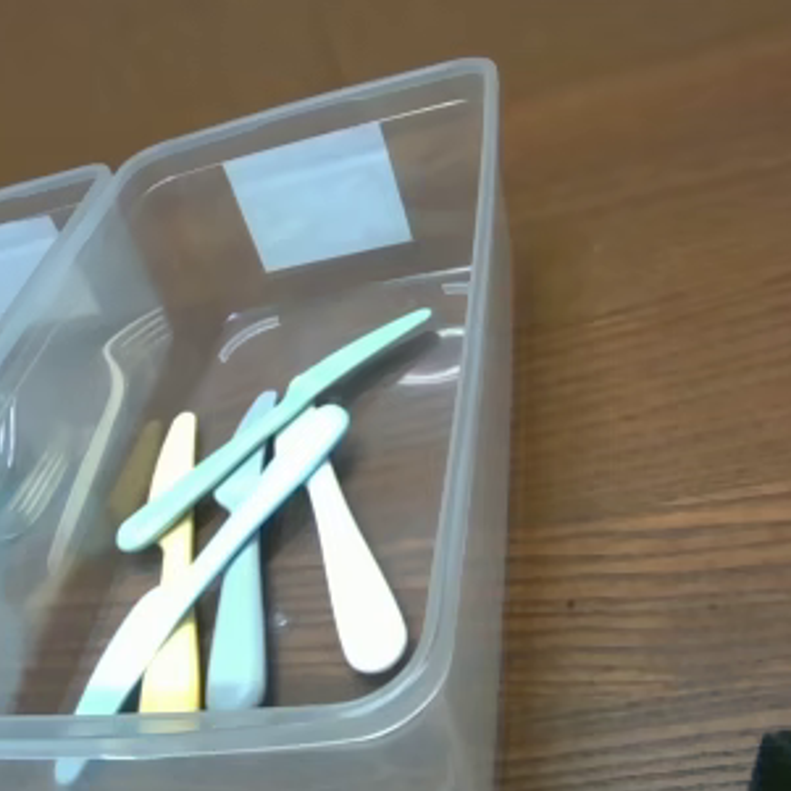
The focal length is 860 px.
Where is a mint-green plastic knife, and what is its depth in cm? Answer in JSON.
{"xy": [151, 521], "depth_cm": 35.5}
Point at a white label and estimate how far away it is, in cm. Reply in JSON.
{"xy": [316, 187], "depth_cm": 41.7}
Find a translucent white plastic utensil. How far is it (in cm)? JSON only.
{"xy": [374, 634], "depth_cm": 28.0}
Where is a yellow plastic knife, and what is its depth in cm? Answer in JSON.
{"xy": [174, 668], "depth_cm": 29.7}
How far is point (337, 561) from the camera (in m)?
0.31
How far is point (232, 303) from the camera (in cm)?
46.8
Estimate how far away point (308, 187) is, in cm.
41.7
